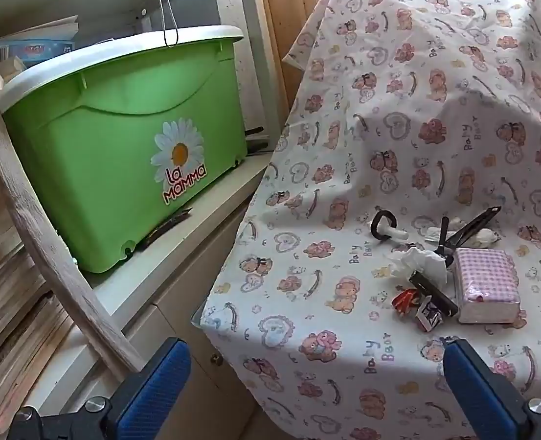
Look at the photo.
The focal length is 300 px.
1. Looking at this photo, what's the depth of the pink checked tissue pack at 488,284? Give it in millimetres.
190 millimetres
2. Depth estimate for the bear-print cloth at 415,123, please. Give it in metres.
0.307 metres
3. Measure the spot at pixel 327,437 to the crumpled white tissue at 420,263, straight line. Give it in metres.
0.216 metres
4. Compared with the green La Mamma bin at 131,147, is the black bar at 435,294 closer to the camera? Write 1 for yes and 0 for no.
1
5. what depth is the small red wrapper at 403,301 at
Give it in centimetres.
21.8 centimetres
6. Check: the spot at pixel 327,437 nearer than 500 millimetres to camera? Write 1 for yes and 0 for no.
1
